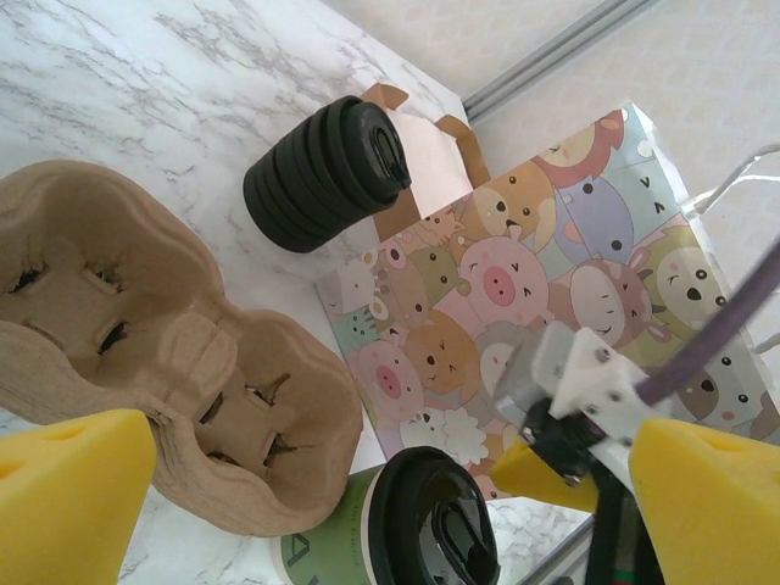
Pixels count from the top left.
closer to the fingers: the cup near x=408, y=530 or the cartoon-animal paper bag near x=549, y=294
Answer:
closer: the cup
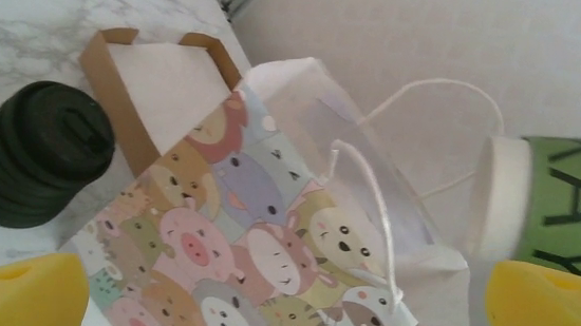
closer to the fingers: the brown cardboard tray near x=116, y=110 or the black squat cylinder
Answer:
closer: the black squat cylinder
